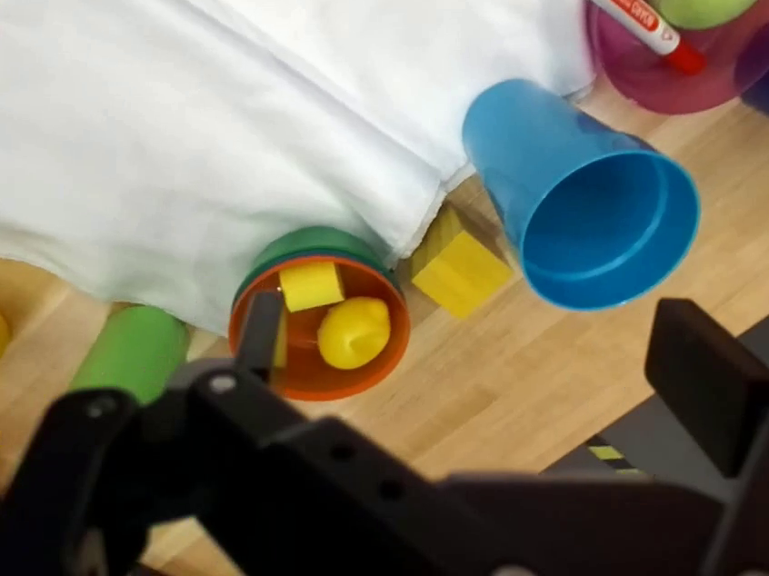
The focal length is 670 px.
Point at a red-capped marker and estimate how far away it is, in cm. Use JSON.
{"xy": [638, 12], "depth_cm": 36.5}
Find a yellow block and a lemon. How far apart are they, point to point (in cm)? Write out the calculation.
Yellow block: pixel (462, 273), depth ≈ 44.6 cm
Lemon: pixel (354, 333), depth ≈ 45.1 cm
Offset across the image ≈ 8.3 cm
Depth offset = 45.1 - 44.6 = 0.5 cm
Total distance = √(offset across the image² + depth offset²) = √(8.3² + 0.5²) = 8.3 cm
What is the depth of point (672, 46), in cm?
39.2
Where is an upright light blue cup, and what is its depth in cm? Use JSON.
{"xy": [522, 149], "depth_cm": 34.8}
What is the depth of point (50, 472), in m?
0.093
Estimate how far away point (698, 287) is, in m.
0.515
